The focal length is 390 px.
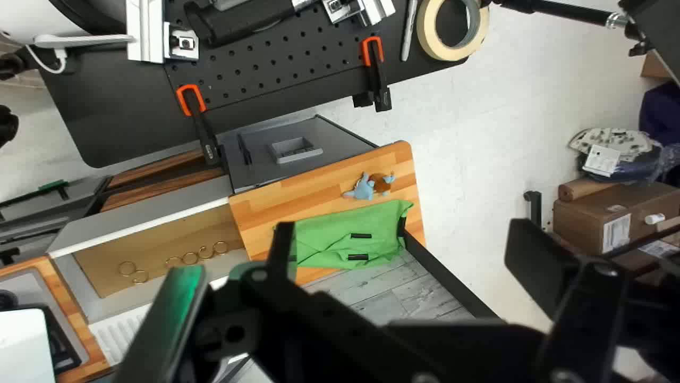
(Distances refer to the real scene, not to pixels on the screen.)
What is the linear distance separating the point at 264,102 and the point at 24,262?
53.6 cm

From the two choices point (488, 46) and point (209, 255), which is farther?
point (488, 46)

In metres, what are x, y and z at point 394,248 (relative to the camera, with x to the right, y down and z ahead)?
(0.126, 0.132, 0.936)

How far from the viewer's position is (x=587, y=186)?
83.25 inches

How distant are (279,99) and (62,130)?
2.979 ft

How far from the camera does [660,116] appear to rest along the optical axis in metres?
2.075

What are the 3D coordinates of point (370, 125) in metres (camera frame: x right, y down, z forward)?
(0.118, -0.277, 1.601)

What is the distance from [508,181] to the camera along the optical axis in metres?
1.953

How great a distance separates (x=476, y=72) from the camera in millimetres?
1679

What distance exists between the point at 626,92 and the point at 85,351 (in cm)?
246.2

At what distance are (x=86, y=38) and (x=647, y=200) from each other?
2.455 metres

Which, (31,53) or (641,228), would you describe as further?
(641,228)

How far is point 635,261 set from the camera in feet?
6.588

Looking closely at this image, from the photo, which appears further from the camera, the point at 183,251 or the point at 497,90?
the point at 497,90

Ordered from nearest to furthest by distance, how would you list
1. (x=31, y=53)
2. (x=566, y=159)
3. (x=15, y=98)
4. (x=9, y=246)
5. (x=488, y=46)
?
1. (x=31, y=53)
2. (x=9, y=246)
3. (x=15, y=98)
4. (x=488, y=46)
5. (x=566, y=159)

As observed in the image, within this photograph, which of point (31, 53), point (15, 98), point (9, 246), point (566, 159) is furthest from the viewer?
point (566, 159)

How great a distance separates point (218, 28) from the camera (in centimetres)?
52.2

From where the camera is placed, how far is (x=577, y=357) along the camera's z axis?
0.244 feet

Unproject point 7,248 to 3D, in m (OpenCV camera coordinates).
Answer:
(-0.671, 0.110, 0.784)

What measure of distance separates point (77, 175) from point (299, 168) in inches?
31.58

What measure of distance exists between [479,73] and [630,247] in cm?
129.9

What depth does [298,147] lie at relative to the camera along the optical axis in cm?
102.4

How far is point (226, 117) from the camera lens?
58.8 cm
